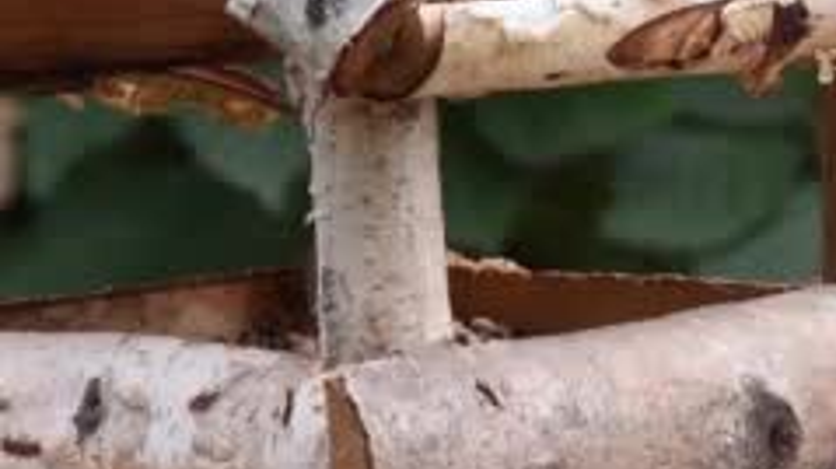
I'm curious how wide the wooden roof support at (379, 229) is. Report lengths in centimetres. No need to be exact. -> 3
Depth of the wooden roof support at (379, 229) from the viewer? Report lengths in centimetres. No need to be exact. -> 128
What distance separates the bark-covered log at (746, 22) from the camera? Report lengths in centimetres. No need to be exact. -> 131
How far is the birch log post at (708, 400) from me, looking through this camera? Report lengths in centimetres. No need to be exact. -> 132
